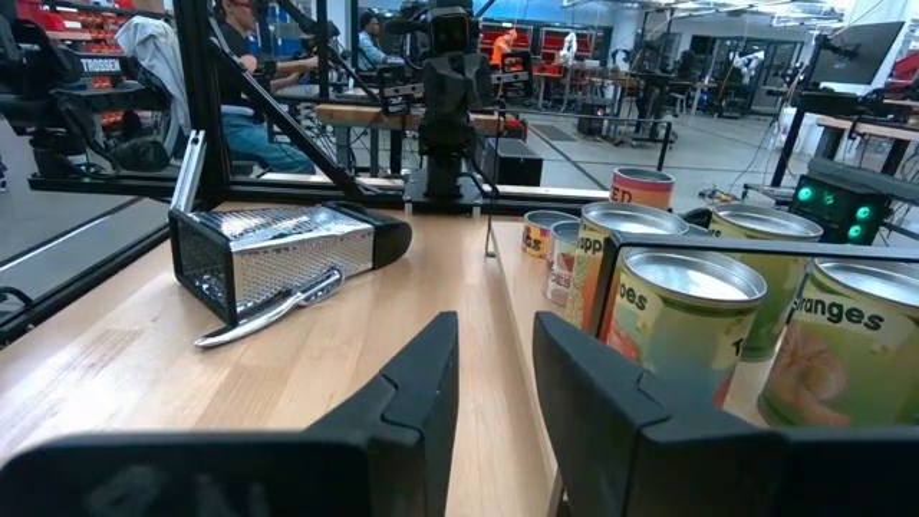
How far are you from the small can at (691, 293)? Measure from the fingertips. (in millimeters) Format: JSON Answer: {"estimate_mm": 141}
